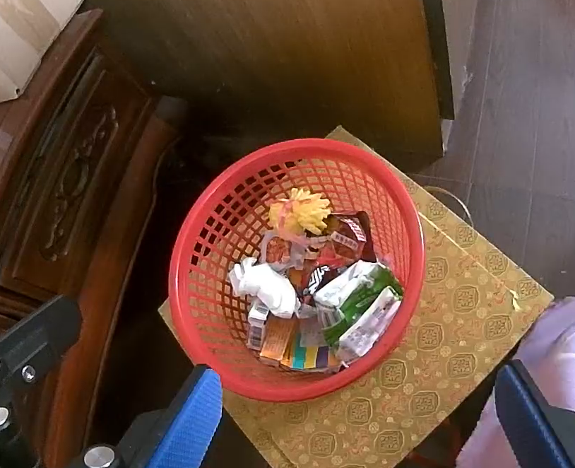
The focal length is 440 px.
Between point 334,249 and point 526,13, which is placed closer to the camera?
point 334,249

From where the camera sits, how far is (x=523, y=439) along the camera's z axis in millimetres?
81

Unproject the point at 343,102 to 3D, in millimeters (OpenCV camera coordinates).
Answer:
(81, -201, 639)

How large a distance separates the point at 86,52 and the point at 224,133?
0.39 m

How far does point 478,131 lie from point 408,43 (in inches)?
11.34

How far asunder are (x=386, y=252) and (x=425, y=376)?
0.482 feet

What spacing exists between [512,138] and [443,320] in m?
0.40

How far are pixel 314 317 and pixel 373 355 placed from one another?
0.11 meters

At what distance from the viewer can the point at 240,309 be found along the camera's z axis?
1.404ft

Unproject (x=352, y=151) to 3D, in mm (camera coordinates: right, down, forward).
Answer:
(51, -66, 338)

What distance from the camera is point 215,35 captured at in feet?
1.88

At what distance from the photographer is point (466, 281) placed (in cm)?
44.1

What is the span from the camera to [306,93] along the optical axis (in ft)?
2.12

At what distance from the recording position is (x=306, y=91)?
64.2 cm

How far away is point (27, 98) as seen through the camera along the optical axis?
45.2cm

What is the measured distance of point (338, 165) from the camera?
36.4 centimetres

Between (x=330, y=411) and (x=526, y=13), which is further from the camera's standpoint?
(x=526, y=13)

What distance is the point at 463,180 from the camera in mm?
665

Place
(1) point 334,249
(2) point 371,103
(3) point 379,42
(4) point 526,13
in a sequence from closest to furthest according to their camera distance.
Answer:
(1) point 334,249
(3) point 379,42
(2) point 371,103
(4) point 526,13

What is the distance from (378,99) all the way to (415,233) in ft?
1.20

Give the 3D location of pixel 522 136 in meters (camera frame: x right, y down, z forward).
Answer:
(0.394, -0.173, 0.650)

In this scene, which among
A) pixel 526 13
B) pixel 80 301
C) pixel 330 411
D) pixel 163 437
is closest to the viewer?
pixel 163 437

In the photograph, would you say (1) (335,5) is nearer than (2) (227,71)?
Yes
